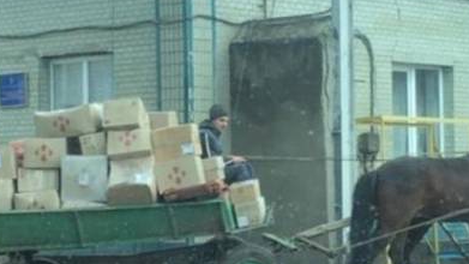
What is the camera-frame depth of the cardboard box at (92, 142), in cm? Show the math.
Edge pixels: (79, 143), (106, 143)
Real size across the line of sight ≈ 23.9 cm
Size in pixels = 106 - 79 = 27 px
Focal length ≈ 1470 px
Distance = focal length · real size / size in pixels = 1470 · 23.9 / 27 = 1301.2 cm
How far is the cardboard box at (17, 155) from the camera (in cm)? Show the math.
Edge pixels: (13, 140), (21, 166)
Real size across the line of sight ≈ 24.8 cm
Size in pixels = √((21 - 13)² + (166 - 140)²) = 27 px
Distance = focal length · real size / size in pixels = 1470 · 24.8 / 27 = 1350.2 cm
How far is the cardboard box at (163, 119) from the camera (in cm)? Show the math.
Edge pixels: (149, 121), (178, 116)
Real size across the line of sight ≈ 26.7 cm
Size in pixels = √((178 - 149)² + (121 - 116)²) = 29 px
Distance = focal length · real size / size in pixels = 1470 · 26.7 / 29 = 1353.4 cm
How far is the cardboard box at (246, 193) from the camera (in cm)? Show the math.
Edge pixels: (228, 196), (260, 188)
Real size across the line of sight ≈ 30.4 cm
Size in pixels = √((260 - 228)² + (196 - 188)²) = 33 px
Distance = focal length · real size / size in pixels = 1470 · 30.4 / 33 = 1354.2 cm
